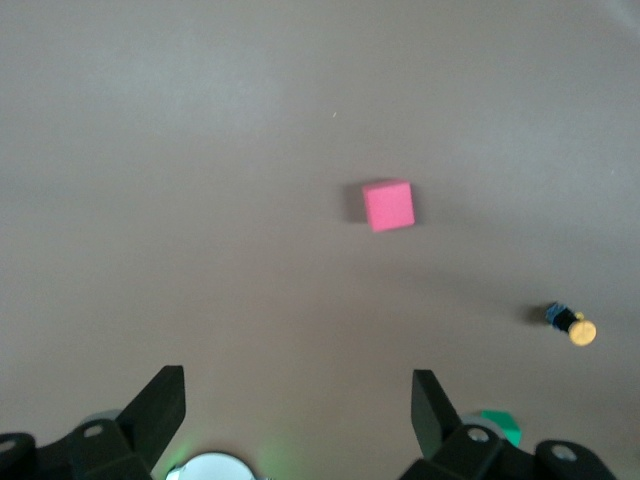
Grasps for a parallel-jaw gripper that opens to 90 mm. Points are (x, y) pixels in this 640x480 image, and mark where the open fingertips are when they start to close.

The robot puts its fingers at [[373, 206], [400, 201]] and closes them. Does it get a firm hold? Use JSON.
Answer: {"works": false, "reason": "too_narrow"}

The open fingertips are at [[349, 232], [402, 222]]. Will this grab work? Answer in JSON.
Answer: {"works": false, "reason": "finger_hits_object"}

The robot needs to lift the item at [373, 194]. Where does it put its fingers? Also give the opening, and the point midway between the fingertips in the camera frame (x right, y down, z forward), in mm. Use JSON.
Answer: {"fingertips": [[360, 208], [414, 198]], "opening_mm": 80, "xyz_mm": [95, -60, 572]}

